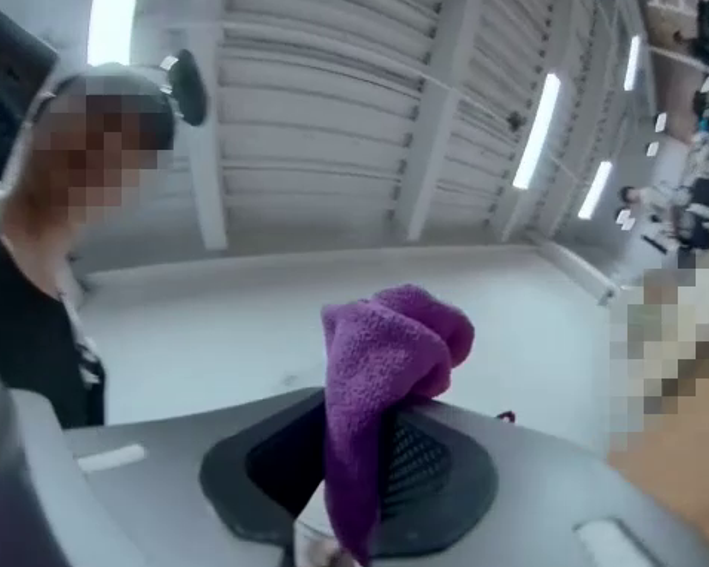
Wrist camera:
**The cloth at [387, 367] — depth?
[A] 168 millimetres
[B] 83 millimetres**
B

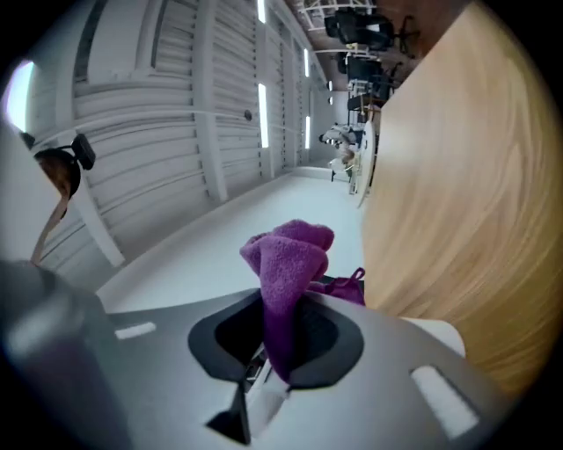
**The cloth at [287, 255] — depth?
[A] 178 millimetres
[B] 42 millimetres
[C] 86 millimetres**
C

